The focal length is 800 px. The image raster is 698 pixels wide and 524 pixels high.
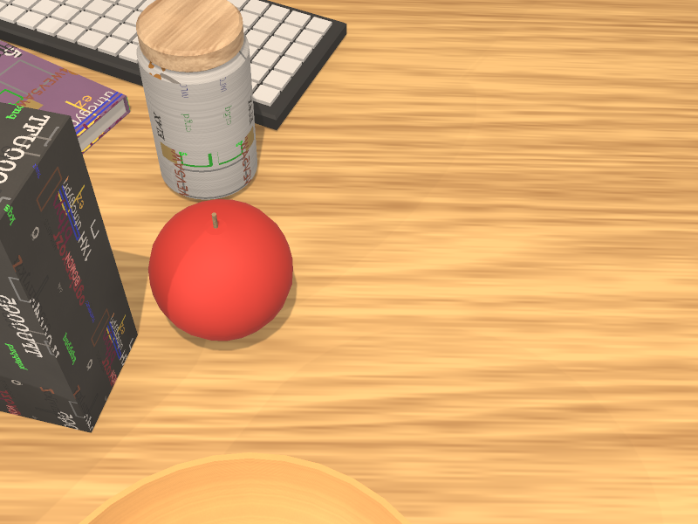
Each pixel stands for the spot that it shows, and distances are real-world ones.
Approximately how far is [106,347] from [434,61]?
36.3 centimetres

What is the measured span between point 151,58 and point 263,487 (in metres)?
0.249

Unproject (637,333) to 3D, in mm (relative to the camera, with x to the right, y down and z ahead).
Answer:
(178, 44, 495)

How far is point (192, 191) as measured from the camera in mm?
537

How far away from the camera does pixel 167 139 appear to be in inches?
19.92

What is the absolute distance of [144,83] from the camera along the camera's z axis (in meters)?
0.484

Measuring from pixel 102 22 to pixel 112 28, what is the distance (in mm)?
12

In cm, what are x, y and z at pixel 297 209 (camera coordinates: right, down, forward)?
(-3.5, -3.6, 54.7)

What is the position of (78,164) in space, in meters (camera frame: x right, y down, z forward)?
(-0.122, -0.044, 0.361)

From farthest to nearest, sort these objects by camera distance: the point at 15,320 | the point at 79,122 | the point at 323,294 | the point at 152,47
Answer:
1. the point at 79,122
2. the point at 323,294
3. the point at 152,47
4. the point at 15,320

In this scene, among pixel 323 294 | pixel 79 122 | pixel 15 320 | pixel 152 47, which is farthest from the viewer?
pixel 79 122

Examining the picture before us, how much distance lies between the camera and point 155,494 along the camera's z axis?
379mm

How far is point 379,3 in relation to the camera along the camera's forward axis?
2.296 feet

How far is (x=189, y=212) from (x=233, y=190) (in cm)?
10.0

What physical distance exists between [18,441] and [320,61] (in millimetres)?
358

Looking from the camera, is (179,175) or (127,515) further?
(179,175)

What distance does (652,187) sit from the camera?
0.573m

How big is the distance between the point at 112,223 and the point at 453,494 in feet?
0.923

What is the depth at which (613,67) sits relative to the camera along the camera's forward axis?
657mm

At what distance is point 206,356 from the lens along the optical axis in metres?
0.472

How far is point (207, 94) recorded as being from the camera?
0.473 m

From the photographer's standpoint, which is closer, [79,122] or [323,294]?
[323,294]
